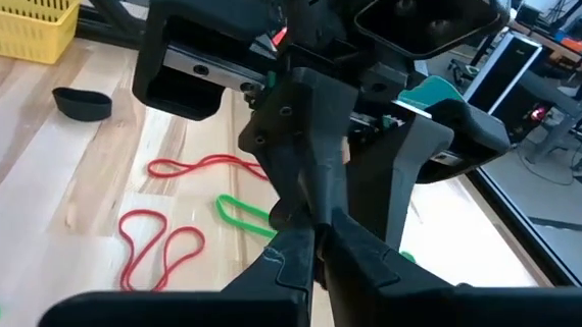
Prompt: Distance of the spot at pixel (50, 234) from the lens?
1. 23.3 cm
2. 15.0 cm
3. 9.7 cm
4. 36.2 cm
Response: 1

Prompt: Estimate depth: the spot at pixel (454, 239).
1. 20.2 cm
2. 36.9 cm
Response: 2

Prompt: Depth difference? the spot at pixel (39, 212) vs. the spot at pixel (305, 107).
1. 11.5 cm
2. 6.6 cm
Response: 1

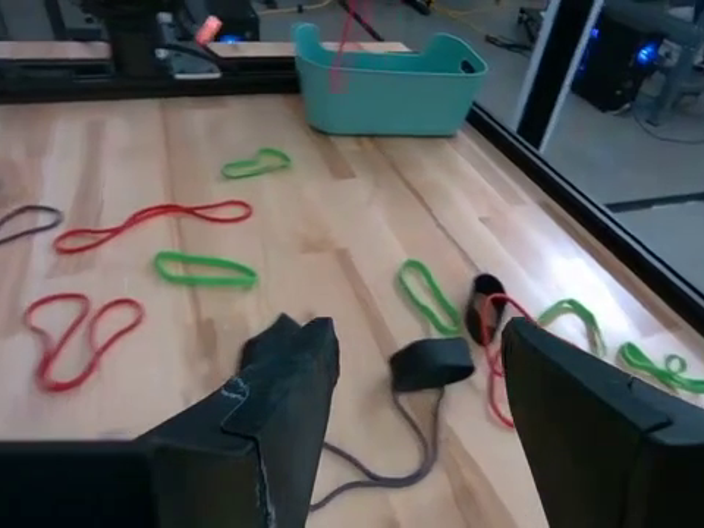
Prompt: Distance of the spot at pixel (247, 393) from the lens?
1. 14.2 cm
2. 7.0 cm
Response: 2

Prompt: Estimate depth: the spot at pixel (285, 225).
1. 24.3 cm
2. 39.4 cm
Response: 2

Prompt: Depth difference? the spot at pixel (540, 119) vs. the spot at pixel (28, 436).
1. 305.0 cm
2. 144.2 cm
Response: 2

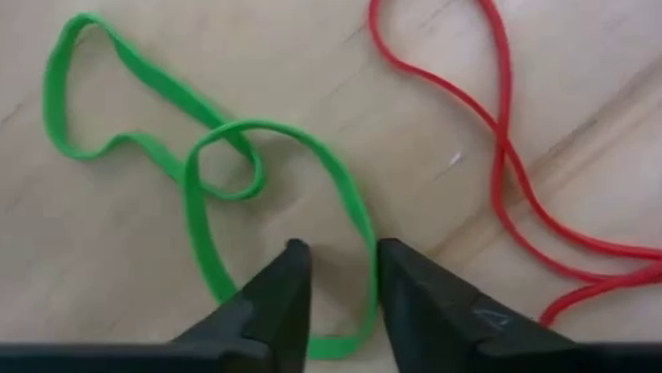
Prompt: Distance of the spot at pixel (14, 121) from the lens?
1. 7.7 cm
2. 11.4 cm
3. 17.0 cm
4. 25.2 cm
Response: 2

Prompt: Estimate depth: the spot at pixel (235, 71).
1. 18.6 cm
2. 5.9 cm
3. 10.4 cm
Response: 3

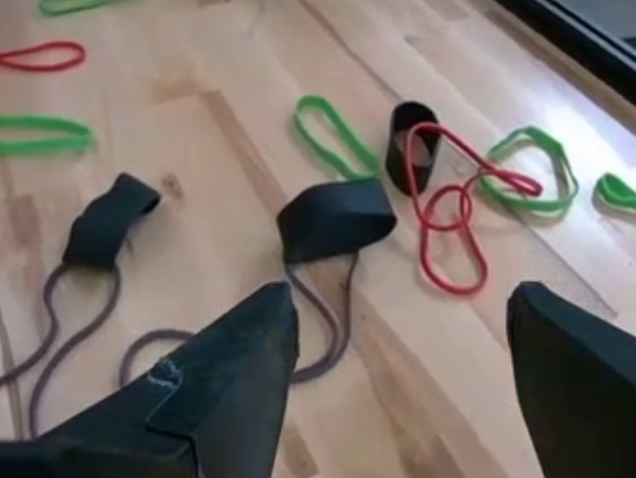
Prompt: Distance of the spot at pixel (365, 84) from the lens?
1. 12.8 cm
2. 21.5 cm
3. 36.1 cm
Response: 3

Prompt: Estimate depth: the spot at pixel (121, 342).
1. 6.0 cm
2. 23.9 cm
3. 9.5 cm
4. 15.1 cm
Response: 2

